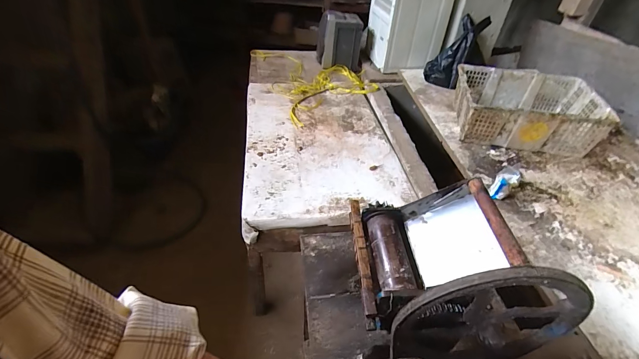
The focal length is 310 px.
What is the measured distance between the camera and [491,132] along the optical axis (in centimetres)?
110.8

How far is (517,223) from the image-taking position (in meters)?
0.876

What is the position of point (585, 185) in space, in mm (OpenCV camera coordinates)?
(855, 19, 1002)

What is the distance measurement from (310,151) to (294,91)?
0.480 m

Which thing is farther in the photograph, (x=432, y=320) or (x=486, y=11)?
(x=486, y=11)

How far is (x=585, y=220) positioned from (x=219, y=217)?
145.7 centimetres

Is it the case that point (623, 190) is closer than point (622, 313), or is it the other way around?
point (622, 313)

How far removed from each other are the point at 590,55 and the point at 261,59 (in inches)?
62.23

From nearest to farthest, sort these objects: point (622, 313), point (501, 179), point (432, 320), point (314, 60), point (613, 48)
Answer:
point (432, 320)
point (622, 313)
point (501, 179)
point (613, 48)
point (314, 60)

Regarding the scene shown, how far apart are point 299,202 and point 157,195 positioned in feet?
3.248

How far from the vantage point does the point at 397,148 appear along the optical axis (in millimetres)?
1184

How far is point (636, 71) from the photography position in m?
1.184

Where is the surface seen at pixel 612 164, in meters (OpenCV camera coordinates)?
(1.025, -0.054, 1.088)

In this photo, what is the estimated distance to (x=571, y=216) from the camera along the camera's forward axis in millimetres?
899

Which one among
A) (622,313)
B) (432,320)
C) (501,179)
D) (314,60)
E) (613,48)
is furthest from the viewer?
(314,60)

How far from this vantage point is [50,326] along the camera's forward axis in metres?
0.194

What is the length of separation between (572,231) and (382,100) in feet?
2.943

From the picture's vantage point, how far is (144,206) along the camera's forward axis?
1.521 m

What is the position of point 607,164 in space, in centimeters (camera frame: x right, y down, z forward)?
(100.6, -5.4, 108.6)

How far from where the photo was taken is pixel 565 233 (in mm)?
851

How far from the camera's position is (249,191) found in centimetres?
97.5

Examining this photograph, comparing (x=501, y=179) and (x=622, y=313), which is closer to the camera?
(x=622, y=313)

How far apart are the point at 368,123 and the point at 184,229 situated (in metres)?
1.023
